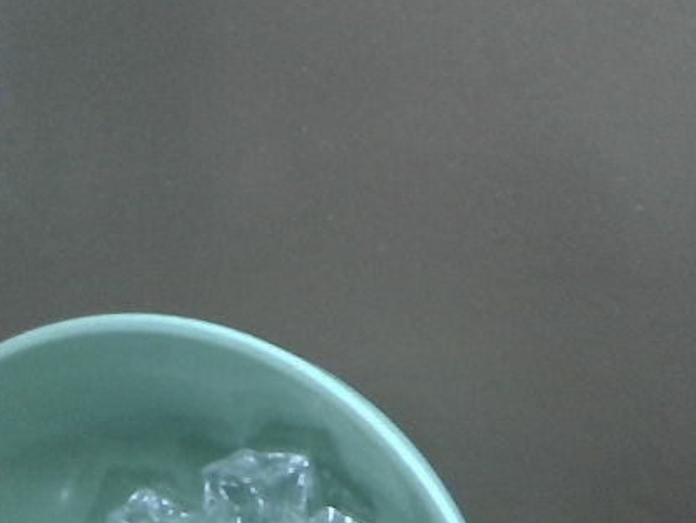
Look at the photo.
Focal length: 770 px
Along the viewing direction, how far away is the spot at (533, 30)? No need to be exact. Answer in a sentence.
The range from the camera to the spot at (533, 30) is 7 inches.
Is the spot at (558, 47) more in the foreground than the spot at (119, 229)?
yes
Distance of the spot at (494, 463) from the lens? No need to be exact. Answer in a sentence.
From the viewpoint of this photo, the spot at (494, 463) is 7 inches away.
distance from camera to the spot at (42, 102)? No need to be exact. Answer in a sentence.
In camera coordinates, the spot at (42, 102) has a depth of 9 inches.
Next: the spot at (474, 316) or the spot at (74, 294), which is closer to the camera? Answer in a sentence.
From the camera's viewpoint, the closer of the spot at (474, 316) and the spot at (74, 294) is the spot at (474, 316).
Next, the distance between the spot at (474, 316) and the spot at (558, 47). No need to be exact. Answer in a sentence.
In the real scene, the spot at (474, 316) and the spot at (558, 47) are separated by 3 inches, point to point.
